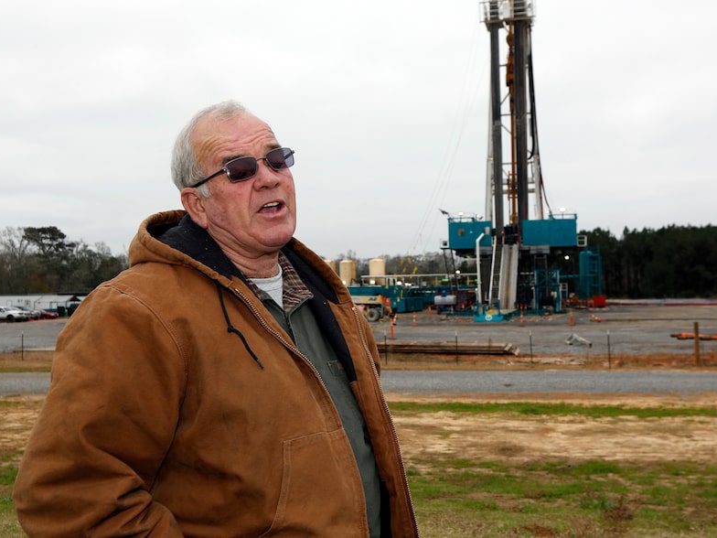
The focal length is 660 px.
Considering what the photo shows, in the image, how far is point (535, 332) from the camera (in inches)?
1298

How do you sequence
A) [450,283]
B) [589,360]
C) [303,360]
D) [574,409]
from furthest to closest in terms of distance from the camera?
[450,283]
[589,360]
[574,409]
[303,360]

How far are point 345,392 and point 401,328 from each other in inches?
1393

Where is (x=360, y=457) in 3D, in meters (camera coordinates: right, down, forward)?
(0.01, 0.66, 2.34)

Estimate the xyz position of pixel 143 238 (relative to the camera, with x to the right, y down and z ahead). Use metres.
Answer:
(-0.70, -0.10, 2.15)

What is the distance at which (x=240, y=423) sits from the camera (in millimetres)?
1941

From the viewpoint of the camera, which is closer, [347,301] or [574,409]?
[347,301]

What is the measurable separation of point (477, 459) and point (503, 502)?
233cm

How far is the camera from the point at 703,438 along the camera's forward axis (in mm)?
11141

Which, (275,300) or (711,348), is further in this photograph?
(711,348)

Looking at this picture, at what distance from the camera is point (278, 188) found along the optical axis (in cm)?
239

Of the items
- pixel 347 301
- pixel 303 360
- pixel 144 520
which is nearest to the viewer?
pixel 144 520

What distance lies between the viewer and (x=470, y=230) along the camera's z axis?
51969 mm

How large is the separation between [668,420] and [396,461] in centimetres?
1188

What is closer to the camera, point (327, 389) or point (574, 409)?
point (327, 389)

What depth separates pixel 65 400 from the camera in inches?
69.4

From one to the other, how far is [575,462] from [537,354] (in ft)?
49.4

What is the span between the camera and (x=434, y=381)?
18875mm

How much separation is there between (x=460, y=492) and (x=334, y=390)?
260 inches

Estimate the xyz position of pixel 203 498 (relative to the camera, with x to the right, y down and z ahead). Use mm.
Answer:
(-451, 667, 1931)

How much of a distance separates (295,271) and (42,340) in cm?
3545

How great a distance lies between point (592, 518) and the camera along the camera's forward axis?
23.1 feet

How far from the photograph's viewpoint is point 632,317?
136 feet
